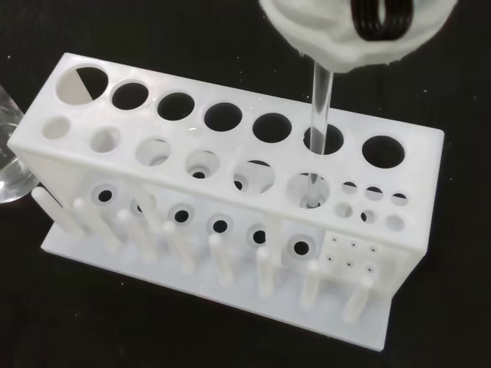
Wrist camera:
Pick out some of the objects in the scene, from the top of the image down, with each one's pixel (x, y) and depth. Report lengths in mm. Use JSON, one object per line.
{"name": "clear glass beaker", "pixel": [16, 181], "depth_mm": 336}
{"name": "white test tube rack", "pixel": [215, 192], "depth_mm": 240}

